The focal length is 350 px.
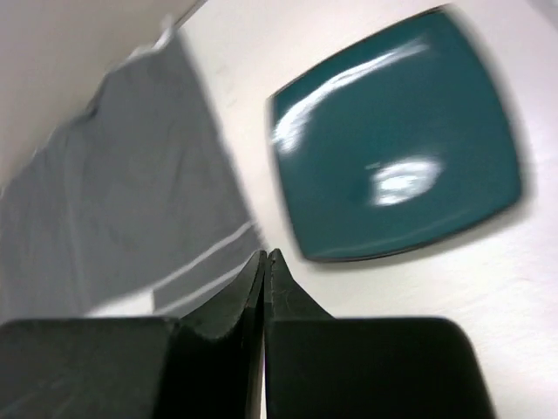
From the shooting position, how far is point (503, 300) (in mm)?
231

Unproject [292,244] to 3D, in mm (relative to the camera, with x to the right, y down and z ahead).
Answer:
(11, 30, 318)

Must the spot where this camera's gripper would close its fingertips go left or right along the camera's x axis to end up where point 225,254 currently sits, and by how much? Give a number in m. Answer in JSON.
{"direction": "left", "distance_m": 0.051}

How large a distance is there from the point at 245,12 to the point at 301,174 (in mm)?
238

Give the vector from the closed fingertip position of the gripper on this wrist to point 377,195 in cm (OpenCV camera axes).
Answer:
(8.0, -3.2, 11.7)

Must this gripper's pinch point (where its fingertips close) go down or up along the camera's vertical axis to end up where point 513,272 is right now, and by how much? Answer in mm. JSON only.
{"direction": "down", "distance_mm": 22}

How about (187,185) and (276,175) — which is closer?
(276,175)

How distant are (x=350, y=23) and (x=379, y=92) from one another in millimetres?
104

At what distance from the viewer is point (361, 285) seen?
281 millimetres

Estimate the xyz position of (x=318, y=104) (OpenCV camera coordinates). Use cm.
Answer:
(3.4, -9.5, 30.4)

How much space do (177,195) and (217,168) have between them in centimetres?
6.2

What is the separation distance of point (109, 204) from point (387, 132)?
371 mm

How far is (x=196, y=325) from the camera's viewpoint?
0.071 metres

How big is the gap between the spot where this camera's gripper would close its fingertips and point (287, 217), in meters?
0.163

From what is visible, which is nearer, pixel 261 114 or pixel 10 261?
pixel 261 114

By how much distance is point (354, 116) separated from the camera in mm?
287

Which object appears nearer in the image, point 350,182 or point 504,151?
point 504,151

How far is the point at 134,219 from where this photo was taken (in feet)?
1.404

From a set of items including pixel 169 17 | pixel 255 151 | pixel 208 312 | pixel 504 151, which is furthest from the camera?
pixel 169 17

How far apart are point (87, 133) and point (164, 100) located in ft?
0.539

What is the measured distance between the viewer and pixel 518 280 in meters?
0.229

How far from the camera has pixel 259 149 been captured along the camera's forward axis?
1.178ft

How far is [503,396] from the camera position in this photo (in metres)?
0.222

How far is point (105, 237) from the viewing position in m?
0.452

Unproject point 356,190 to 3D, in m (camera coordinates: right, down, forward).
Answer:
(0.060, -0.017, 0.276)

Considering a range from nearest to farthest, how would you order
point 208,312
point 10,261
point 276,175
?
point 208,312
point 276,175
point 10,261

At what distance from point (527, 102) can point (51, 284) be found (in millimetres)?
606
